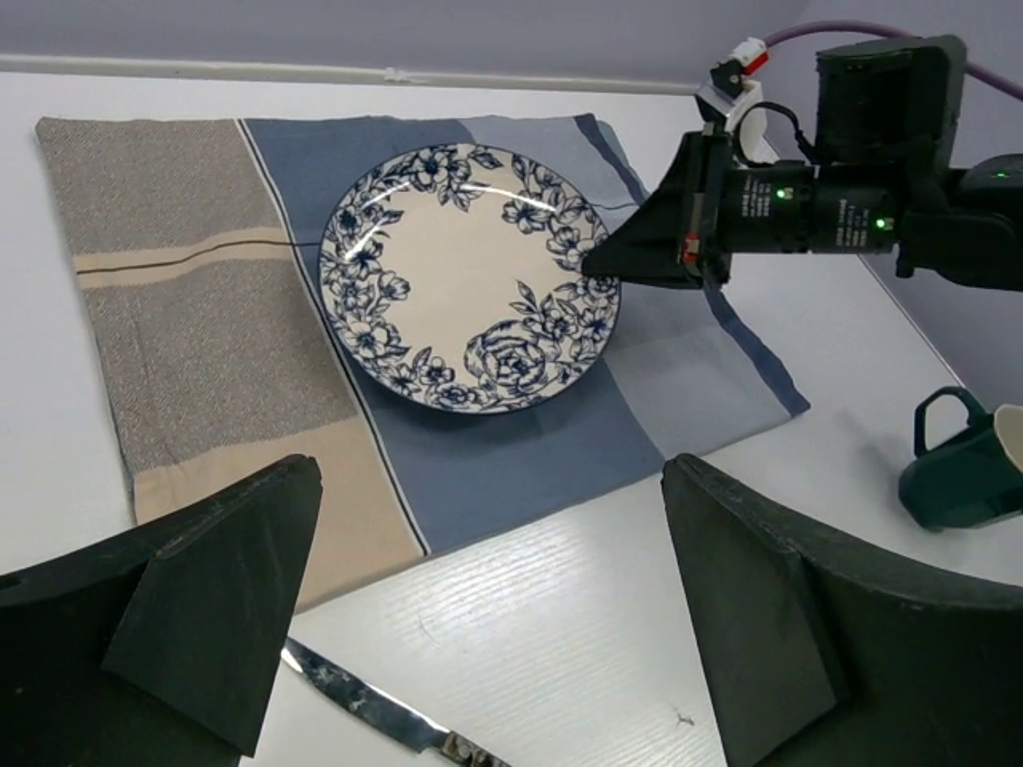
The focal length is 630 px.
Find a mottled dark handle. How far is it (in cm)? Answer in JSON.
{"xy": [459, 743], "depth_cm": 34.8}
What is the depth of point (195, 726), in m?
0.092
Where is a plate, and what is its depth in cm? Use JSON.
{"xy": [459, 299], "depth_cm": 46.1}
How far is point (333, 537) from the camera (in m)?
0.381
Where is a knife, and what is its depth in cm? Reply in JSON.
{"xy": [360, 699], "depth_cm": 34.5}
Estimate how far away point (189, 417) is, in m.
0.388
